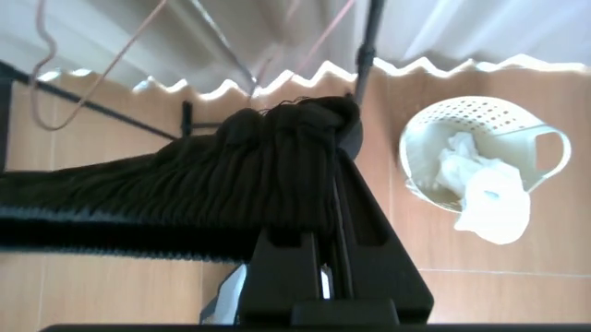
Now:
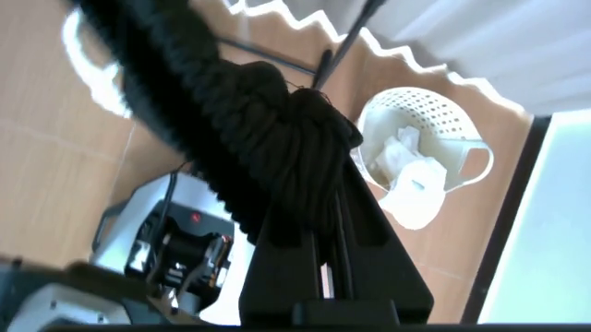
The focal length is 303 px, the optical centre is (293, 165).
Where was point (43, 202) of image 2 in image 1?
[150, 316]
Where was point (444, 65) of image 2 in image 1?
[470, 60]
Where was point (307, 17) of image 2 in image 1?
[316, 72]
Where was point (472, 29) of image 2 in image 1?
[481, 22]
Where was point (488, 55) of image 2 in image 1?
[511, 36]
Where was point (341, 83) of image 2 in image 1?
[371, 117]
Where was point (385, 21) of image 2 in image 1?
[389, 46]
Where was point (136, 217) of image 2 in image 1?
[228, 312]
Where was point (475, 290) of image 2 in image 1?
out of view
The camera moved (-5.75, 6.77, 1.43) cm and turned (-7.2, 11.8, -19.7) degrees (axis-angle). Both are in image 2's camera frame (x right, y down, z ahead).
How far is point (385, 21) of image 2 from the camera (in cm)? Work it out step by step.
Same point in image 1: (389, 46)
Lens distortion: small
Corrected for the turn = (389, 46) rotated by (7.2, -11.8, 19.7) degrees = (368, 38)
Disparity in x = 368 - 385 = -17 px
Pixels from centre = 368 - 293 = 75 px
Depth = (focal length × move right - pixels from centre × move ahead) / disparity = (303 × (-5.75) - 75 × 1.43) / (-17) = (-1742.25 - 107.25) / (-17) = -1849.5 / (-17) = 108.8 cm
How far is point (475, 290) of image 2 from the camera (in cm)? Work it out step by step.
Same point in image 1: out of view, so can't triangulate
Depth ≈ 137.5 cm
